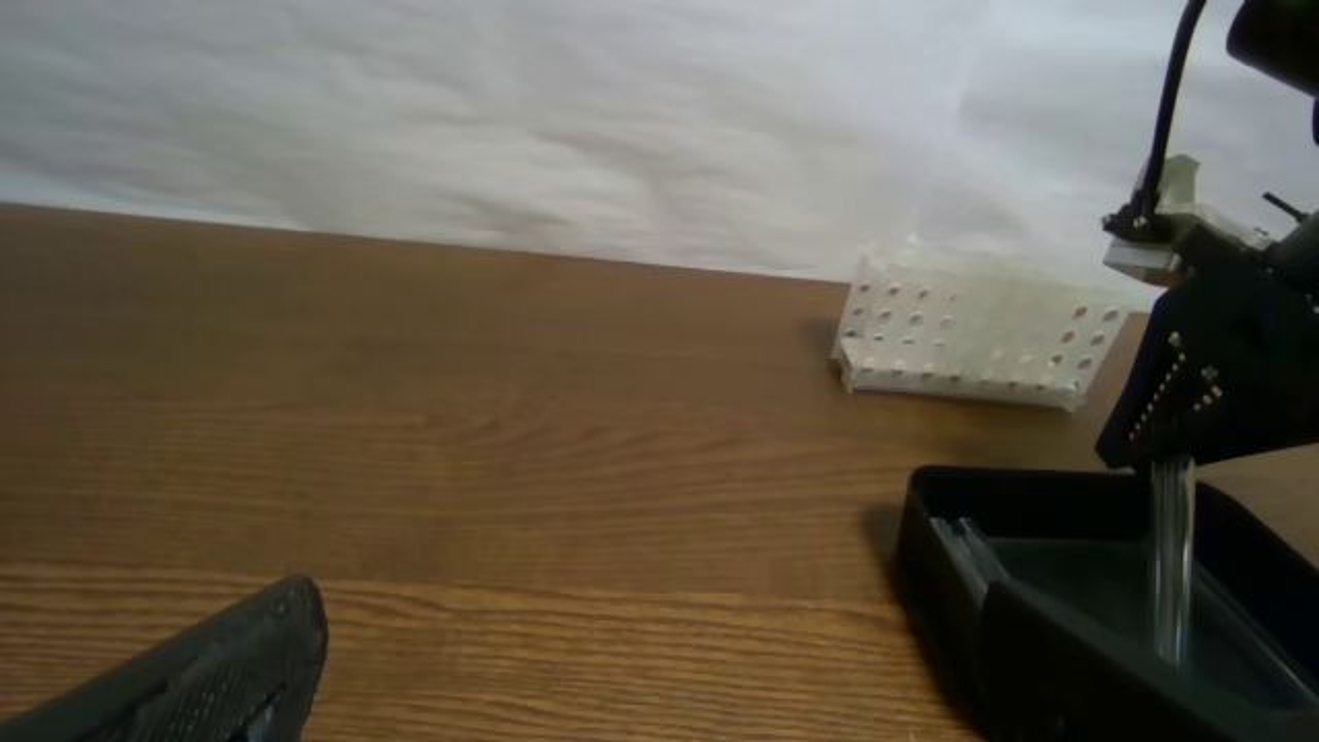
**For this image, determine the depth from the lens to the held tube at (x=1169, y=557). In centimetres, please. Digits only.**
29.1

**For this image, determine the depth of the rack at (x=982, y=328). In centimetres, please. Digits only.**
46.4

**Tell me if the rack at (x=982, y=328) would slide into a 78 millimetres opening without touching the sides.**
No

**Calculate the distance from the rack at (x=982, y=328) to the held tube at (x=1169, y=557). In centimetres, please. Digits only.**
20.7

